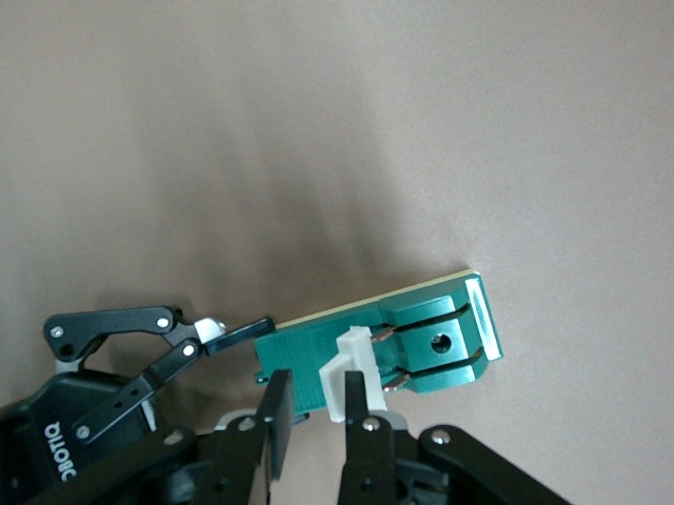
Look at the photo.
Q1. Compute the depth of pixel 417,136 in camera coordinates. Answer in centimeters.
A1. 22.3 cm

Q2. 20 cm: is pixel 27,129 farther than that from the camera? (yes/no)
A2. yes

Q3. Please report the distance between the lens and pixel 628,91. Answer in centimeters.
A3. 20.9 cm

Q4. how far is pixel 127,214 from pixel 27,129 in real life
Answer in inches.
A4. 3.3 in

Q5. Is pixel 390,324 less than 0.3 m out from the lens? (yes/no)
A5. yes

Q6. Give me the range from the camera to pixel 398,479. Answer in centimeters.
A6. 10.4 cm

